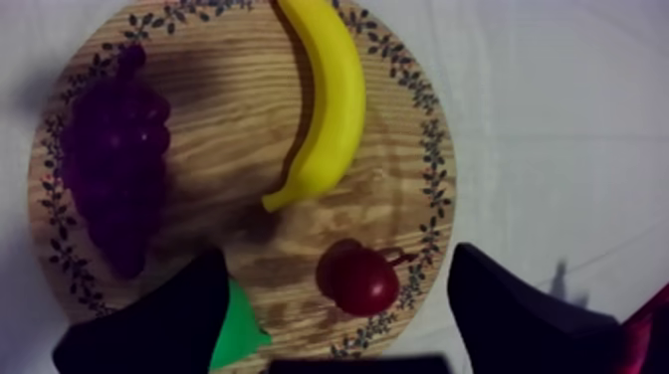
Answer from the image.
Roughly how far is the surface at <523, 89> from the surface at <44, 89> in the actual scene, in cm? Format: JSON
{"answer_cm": 43.9}
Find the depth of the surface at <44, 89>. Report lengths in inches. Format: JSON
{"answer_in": 8.2}
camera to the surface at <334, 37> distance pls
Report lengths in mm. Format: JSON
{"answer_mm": 247}
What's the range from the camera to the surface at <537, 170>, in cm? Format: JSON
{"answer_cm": 37.9}
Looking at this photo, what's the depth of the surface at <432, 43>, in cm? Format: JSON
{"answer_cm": 32.3}
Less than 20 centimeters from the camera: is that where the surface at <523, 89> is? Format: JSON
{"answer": false}
